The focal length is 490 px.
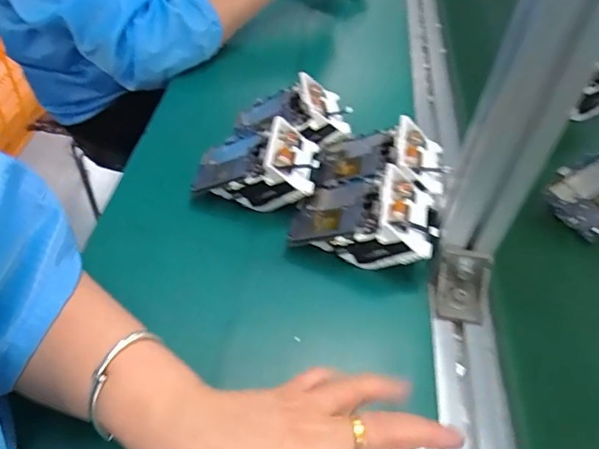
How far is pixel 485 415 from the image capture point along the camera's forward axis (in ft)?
1.177

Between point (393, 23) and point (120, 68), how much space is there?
1.319ft

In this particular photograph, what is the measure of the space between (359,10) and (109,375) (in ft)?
2.203

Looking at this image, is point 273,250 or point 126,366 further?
point 273,250

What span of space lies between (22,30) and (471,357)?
0.769m

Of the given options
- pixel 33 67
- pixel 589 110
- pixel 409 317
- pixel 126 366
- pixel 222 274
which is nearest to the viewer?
pixel 126 366

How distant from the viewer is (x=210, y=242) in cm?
45.7

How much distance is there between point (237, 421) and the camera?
0.827 feet

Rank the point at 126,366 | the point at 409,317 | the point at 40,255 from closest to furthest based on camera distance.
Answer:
the point at 126,366, the point at 40,255, the point at 409,317

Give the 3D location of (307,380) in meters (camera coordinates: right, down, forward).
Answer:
(0.004, 0.092, 0.293)

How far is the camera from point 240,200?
458mm

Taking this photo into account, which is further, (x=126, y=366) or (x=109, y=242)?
(x=109, y=242)

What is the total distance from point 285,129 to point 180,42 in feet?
0.759

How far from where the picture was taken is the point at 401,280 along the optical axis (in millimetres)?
423

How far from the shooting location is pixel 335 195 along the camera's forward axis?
0.444 m

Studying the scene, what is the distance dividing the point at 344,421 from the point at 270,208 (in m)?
0.236

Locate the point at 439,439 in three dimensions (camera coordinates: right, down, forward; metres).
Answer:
(0.073, 0.114, 0.268)

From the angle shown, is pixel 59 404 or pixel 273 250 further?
pixel 273 250

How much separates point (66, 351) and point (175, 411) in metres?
0.077

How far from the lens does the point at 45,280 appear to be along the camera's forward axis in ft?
0.938

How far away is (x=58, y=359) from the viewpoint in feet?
0.895

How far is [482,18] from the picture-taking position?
1046 millimetres

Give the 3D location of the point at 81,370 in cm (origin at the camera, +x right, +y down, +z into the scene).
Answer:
(-12.5, 8.4, 27.2)
